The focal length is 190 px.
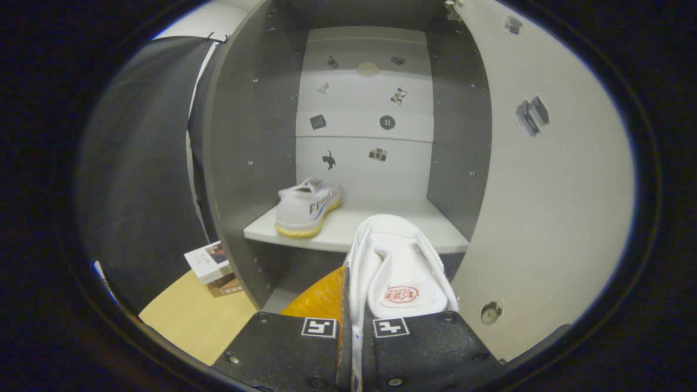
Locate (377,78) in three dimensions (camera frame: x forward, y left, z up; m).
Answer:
(0.413, -0.075, 0.358)

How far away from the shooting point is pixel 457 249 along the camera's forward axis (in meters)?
0.236

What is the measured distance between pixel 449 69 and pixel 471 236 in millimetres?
377

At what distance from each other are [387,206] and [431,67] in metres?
0.465

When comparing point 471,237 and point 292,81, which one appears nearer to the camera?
point 471,237

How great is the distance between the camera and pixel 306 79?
16.71 inches

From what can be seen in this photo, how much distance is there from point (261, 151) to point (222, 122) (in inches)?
4.67

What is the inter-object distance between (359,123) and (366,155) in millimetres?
97

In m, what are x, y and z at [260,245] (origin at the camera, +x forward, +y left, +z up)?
(0.320, 0.164, -0.105)

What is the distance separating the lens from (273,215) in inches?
13.08

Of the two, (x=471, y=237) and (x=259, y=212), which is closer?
(x=471, y=237)

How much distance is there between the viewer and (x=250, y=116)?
0.861 feet

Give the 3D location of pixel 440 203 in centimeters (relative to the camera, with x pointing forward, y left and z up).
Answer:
(38.6, -20.0, -1.9)

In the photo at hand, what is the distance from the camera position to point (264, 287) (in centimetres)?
31.6

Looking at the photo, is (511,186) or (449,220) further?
(449,220)

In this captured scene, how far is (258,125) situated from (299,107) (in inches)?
8.01

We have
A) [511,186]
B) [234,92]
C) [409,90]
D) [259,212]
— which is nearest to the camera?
[511,186]

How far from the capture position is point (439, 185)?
403mm

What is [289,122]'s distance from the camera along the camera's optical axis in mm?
421

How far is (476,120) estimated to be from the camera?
8.82 inches

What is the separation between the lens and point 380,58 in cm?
39.3

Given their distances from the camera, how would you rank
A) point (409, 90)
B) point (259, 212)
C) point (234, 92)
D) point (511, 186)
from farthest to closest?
point (409, 90)
point (259, 212)
point (234, 92)
point (511, 186)

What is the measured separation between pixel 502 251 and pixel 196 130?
1.160 meters
